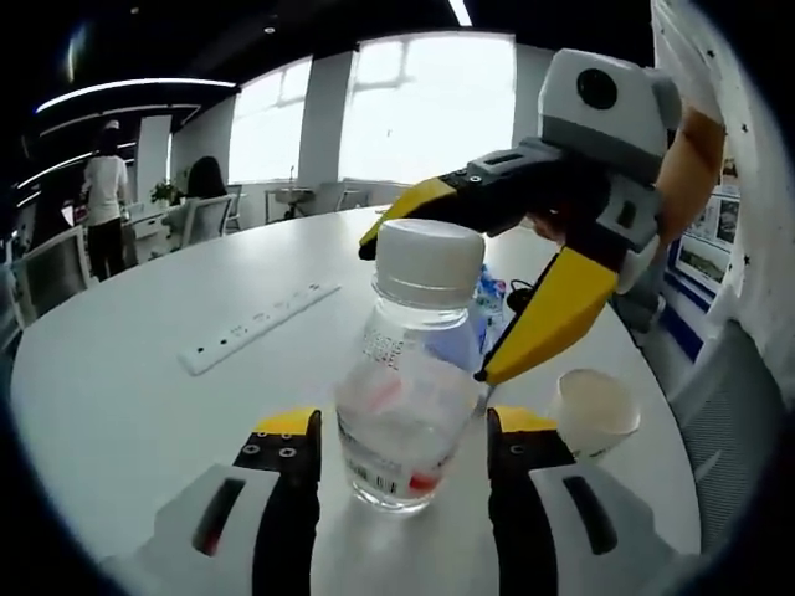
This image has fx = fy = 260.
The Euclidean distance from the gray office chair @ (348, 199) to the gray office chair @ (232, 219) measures 1234 mm.
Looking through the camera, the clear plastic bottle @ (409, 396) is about 77 mm away.
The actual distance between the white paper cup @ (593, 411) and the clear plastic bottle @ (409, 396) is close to 145 mm.
